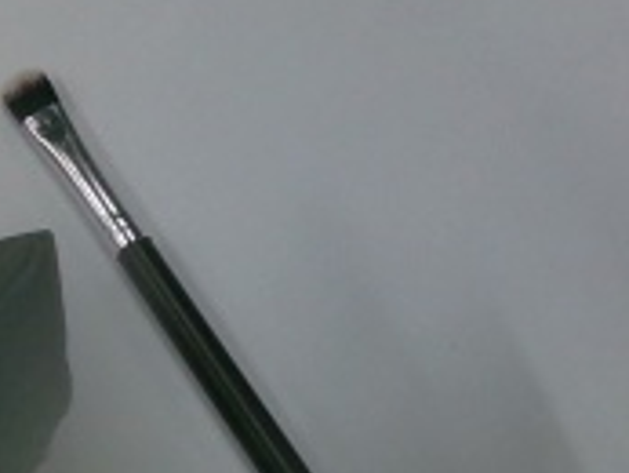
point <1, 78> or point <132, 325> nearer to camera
point <132, 325>
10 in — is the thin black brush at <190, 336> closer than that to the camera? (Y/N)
Y
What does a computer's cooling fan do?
It moves air through the computer to carry heat away from its parts.
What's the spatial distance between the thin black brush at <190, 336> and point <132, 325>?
0.5 in
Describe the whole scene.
A slim brush with a dark handle and a shiny silver metal collar lies diagonally on a plain pale grey surface. A dark grey-green shape comes in from the left edge, and the right side is mostly empty apart from faint shadows.
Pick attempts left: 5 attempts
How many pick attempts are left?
5 attempts
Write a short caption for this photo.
Makeup brush on a pale grey surface
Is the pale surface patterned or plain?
It is plain, with only some soft shadows across it.
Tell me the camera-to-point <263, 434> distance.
5.9 in
